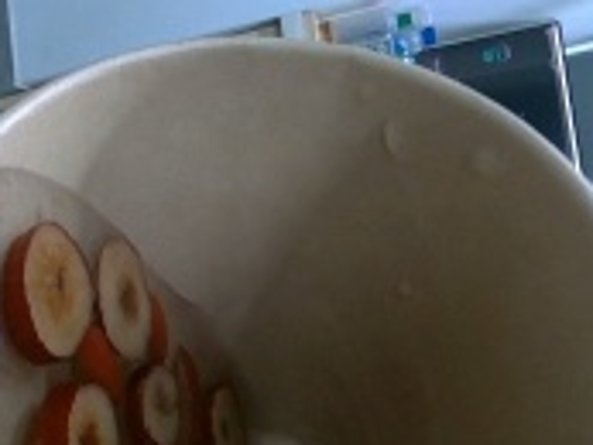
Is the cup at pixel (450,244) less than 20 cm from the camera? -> yes
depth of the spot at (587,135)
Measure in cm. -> 205.6 cm
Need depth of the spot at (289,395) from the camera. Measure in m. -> 0.142 m
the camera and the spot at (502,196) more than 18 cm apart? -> no
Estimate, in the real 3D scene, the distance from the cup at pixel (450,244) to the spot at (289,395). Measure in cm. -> 5.3 cm
